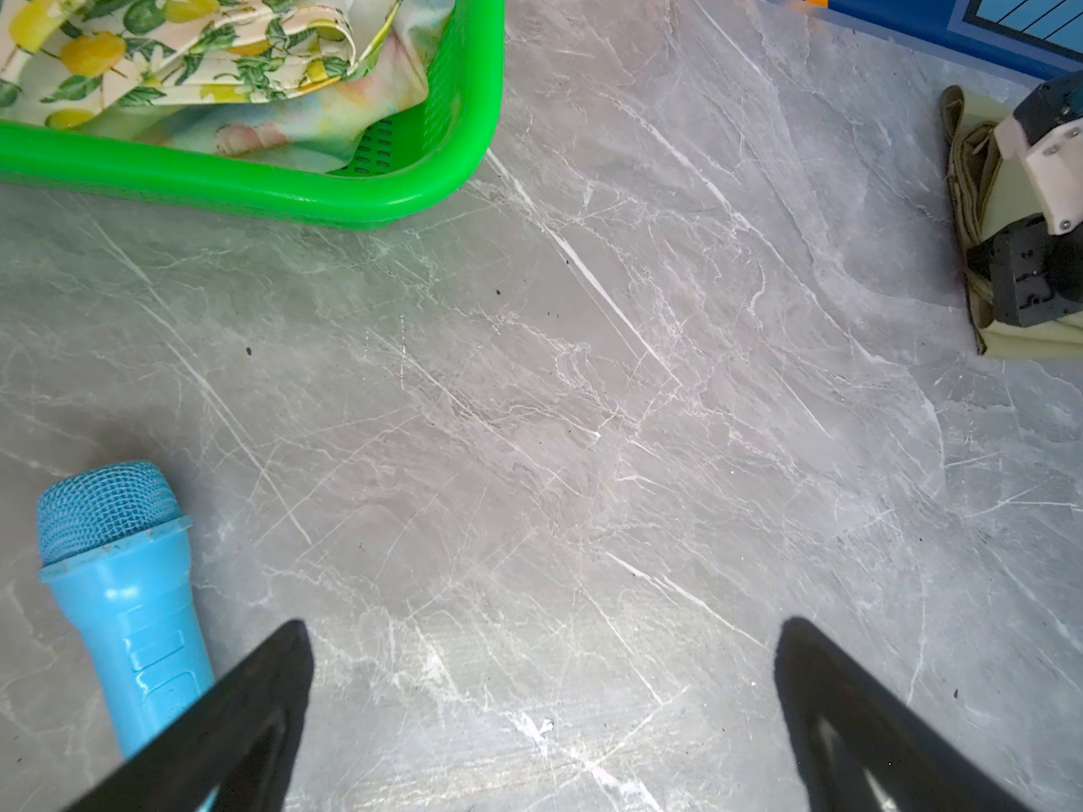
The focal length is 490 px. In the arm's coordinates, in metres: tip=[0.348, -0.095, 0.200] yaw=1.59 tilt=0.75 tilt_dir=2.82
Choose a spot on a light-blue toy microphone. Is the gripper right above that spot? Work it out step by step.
Light-blue toy microphone: at (115, 543)
Going straight down, the gripper lands at: (447, 548)
Offset right in the image ~ -0.132 m
Offset up in the image ~ 0.010 m
Image right, in the arm's axes = (cos(yaw), sin(yaw)) = (cos(1.59), sin(1.59)) = (-0.019, 1.000)
Image up, in the arm's axes = (-sin(yaw), cos(yaw)) = (-1.000, -0.019)
Move = offset right * image right + offset up * image up = -0.132 * (-0.019, 1.000) + 0.010 * (-1.000, -0.019) = (-0.007, -0.132) m
Goal = tip + move = (0.348, -0.095) + (-0.007, -0.132) = (0.341, -0.227) m
Distance to move = sqrt((-0.007)**2 + (-0.132)**2) = 0.132 m
Lined up (within 0.02 m)? 0.132 >= 0.02, so no
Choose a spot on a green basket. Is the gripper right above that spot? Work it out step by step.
Green basket: at (437, 151)
Going straight down, the gripper lands at: (447, 548)
Offset right in the image ~ -0.022 m
Offset up in the image ~ 0.158 m
Image right, in the arm's axes = (cos(yaw), sin(yaw)) = (cos(1.59), sin(1.59)) = (-0.019, 1.000)
Image up, in the arm's axes = (-sin(yaw), cos(yaw)) = (-1.000, -0.019)
Move = offset right * image right + offset up * image up = -0.022 * (-0.019, 1.000) + 0.158 * (-1.000, -0.019) = (-0.158, -0.025) m
Goal = tip + move = (0.348, -0.095) + (-0.158, -0.025) = (0.190, -0.120) m
Distance to move = sqrt((-0.158)**2 + (-0.025)**2) = 0.160 m
Lined up (within 0.02 m)? 0.160 >= 0.02, so no
